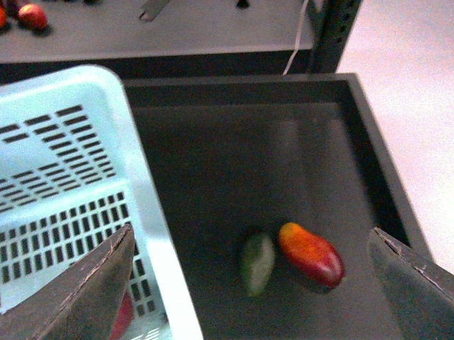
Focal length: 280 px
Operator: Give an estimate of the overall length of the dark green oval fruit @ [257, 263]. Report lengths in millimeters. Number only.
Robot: 97
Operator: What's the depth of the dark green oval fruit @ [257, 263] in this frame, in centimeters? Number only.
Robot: 45
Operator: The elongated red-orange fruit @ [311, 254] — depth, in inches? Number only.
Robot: 18
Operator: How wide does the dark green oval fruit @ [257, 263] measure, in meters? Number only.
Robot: 0.06
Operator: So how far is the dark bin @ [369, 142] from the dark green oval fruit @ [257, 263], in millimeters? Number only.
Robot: 332
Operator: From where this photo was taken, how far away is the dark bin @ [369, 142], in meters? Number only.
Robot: 0.56
